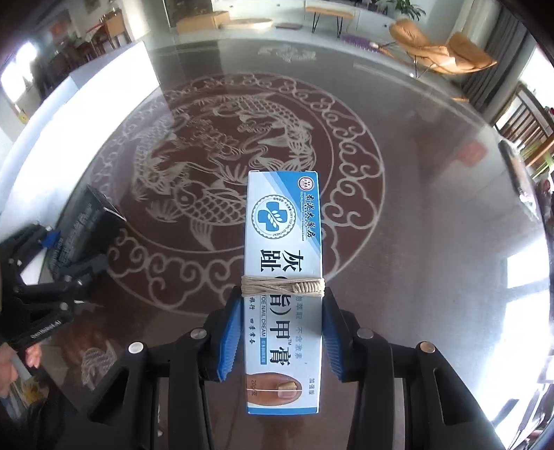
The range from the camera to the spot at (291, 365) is 9.5 cm.
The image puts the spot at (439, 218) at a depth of 17.8 cm.
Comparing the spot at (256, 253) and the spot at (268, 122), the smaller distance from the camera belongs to the spot at (256, 253).
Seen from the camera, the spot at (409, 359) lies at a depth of 5.9 cm.
